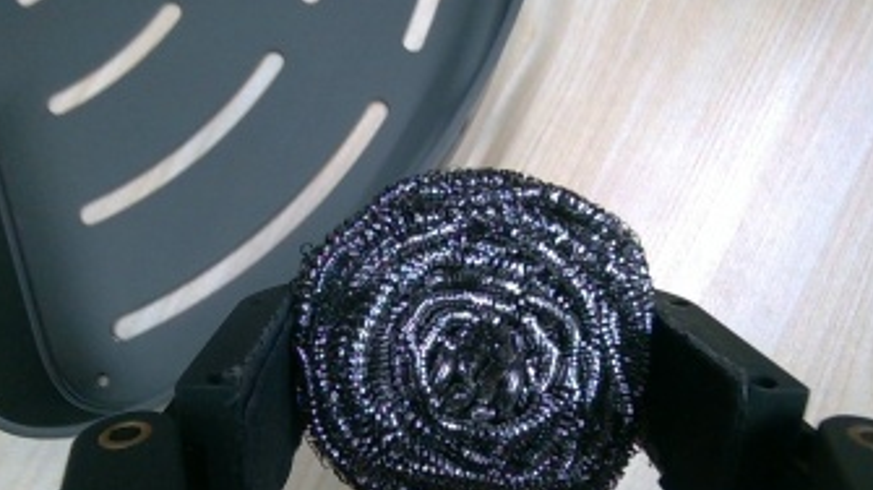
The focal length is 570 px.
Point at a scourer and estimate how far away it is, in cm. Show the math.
Location: (475, 290)
Edges: (298, 355), (647, 355)
Apparent size = 647 − 298 = 349 px
True size ≈ 5.3 cm
Depth = focal length × true size ÷ apparent size = 570 × 5.3 ÷ 349 = 8.7 cm
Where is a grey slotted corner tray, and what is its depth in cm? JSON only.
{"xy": [53, 272], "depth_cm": 18.7}
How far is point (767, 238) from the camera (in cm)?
19.5
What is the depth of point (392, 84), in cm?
19.7
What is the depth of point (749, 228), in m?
0.195
